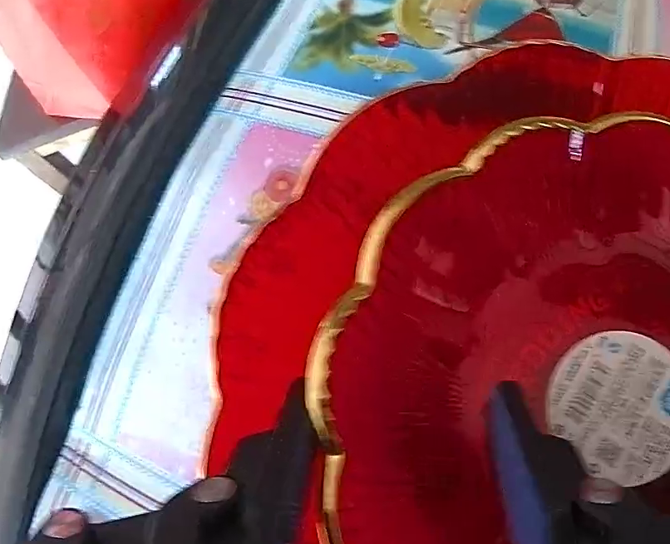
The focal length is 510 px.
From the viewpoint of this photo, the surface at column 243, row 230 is 0.171 m away.
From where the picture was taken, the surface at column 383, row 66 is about 0.185 m away.
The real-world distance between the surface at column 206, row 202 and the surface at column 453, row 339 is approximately 0.099 m.
